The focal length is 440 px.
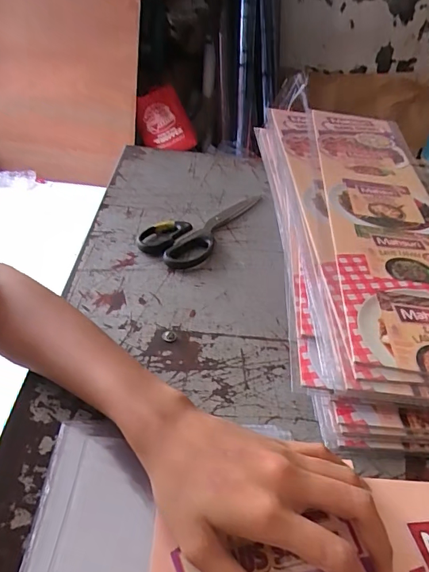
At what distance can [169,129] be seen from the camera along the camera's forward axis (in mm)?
2163

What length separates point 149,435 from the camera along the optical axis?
255 mm

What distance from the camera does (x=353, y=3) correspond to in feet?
7.78

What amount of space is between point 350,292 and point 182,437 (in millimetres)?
188

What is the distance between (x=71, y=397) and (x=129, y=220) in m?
0.24

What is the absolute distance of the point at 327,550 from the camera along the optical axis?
21.1 cm

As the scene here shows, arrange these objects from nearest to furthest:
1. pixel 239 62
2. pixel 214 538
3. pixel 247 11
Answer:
1. pixel 214 538
2. pixel 247 11
3. pixel 239 62

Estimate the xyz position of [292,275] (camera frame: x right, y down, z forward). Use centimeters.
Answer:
(7.3, -1.0, 41.5)

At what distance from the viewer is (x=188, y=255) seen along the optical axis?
45.2 centimetres

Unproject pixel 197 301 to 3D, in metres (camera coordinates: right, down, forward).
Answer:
(-0.016, 0.014, 0.407)

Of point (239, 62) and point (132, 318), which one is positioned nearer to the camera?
point (132, 318)

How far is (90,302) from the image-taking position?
1.287 feet

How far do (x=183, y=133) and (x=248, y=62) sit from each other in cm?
54.6

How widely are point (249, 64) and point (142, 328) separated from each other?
2.24 metres

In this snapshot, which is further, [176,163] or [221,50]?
[221,50]

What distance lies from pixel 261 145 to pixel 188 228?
0.979ft

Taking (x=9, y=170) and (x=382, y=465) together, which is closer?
(x=382, y=465)

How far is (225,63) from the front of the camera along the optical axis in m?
2.31

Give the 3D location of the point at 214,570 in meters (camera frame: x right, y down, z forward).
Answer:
(0.000, 0.137, 0.215)

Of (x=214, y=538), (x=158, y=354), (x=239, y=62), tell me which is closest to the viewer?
(x=214, y=538)

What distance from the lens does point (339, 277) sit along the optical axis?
37.6 cm

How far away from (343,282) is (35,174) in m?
2.04

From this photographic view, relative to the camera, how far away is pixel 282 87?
2.45m
